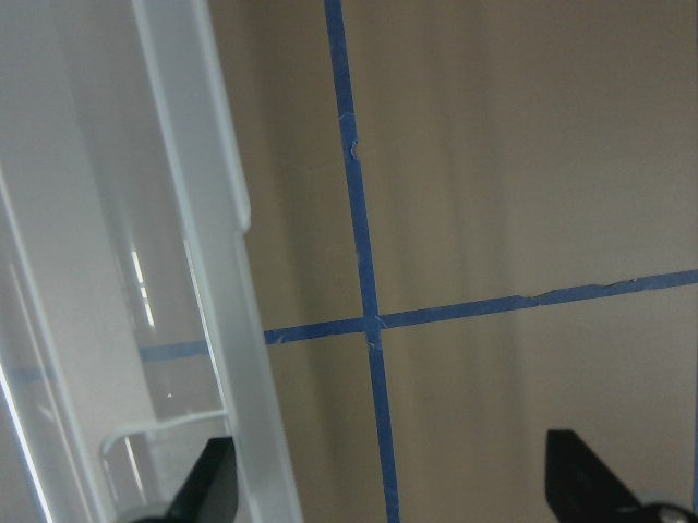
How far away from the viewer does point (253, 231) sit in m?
0.321

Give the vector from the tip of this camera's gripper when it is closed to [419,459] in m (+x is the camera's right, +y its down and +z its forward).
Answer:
(0.037, 0.084, 0.203)

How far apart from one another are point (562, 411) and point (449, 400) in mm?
84

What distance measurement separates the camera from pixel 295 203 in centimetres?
31.9

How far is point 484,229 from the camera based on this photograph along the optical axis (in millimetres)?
333

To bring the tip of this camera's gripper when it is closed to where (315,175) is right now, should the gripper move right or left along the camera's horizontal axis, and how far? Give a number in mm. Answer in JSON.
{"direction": "left", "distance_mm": 34}

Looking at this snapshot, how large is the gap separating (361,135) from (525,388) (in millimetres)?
209

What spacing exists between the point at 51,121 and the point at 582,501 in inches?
12.73

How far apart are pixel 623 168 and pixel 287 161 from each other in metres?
0.218

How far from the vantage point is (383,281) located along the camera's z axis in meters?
0.334

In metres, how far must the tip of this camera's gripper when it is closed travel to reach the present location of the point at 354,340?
0.181

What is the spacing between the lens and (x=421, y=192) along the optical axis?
324mm

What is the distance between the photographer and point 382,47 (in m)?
0.305

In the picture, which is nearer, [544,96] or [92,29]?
[92,29]

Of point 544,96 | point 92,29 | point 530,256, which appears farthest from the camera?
point 530,256

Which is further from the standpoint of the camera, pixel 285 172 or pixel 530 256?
pixel 530 256

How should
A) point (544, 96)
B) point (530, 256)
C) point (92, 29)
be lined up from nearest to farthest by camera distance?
point (92, 29)
point (544, 96)
point (530, 256)

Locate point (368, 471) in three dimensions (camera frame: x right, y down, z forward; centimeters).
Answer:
(1.2, 15.0, 36.2)

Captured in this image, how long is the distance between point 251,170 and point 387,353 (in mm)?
150

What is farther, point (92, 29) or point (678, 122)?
point (678, 122)

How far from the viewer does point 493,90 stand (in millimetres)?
315

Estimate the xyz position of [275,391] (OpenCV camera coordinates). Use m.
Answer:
(-0.051, 0.088, 0.343)

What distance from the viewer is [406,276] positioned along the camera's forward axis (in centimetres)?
33.5

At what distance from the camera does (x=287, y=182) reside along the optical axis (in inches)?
12.46

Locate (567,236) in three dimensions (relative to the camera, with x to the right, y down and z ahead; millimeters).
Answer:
(144, -16, 338)

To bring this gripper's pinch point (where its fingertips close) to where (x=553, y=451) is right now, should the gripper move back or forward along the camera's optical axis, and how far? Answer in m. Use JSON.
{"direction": "back", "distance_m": 0.020}

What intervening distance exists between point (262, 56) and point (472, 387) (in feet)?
0.843
